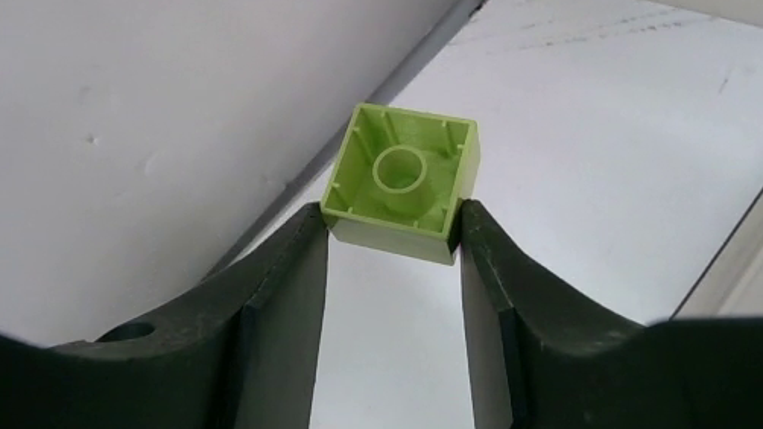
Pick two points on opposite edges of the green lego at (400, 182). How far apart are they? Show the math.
Physical size ≈ 3.6 cm
Opposite edges: (384, 250), (417, 112)
Apparent size = √((417 − 384)² + (250 − 112)²) = 142 px
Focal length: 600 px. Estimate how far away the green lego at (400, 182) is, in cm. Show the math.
Depth = focal length × physical size / apparent size = 600 × 3.6 / 142 = 15.2 cm
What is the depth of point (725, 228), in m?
0.417
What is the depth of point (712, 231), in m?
0.420
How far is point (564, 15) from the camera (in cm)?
62.6
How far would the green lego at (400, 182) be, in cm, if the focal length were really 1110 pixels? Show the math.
Depth = focal length × physical size / apparent size = 1110 × 3.6 / 142 = 28.1 cm
